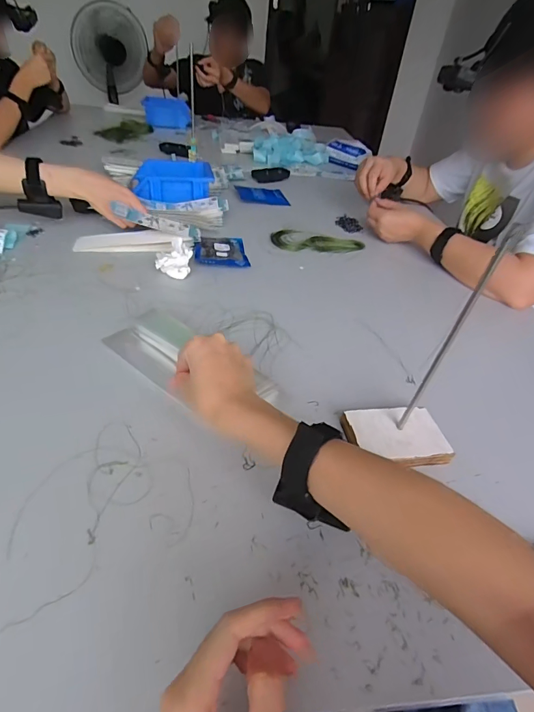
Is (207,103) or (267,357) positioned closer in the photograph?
(267,357)

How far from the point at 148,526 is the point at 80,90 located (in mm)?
2637

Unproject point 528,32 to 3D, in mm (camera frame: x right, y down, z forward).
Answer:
(462, -572, 701)

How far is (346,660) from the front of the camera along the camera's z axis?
11.18 inches

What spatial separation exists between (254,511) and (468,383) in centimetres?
55.3

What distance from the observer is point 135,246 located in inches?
27.46

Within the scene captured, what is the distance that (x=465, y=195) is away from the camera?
101.6cm

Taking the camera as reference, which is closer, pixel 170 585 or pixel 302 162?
pixel 170 585

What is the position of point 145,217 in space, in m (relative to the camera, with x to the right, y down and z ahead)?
(-0.213, -0.242, 0.694)

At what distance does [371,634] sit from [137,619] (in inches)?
6.93

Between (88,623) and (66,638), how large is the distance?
0.015 m

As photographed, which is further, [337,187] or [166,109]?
[166,109]

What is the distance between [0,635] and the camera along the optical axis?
0.269 metres

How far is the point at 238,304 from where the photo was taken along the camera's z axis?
2.026ft

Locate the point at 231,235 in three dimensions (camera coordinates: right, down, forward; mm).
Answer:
(-72, -243, 803)

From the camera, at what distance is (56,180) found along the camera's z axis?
66.4cm

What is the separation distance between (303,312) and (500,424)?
1.376ft

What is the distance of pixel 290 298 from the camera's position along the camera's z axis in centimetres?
63.8

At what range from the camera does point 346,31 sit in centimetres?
204.4

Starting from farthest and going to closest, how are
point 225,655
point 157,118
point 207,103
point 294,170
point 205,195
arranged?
point 207,103 > point 157,118 > point 294,170 > point 205,195 > point 225,655

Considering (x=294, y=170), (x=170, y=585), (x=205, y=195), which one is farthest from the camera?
(x=294, y=170)

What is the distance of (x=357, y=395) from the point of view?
19.17 inches

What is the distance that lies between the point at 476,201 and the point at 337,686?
3.289ft
